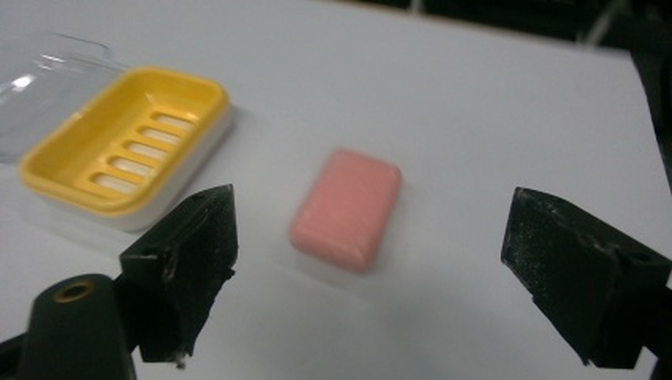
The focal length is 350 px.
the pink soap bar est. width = 5.0 cm
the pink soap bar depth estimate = 20.4 cm
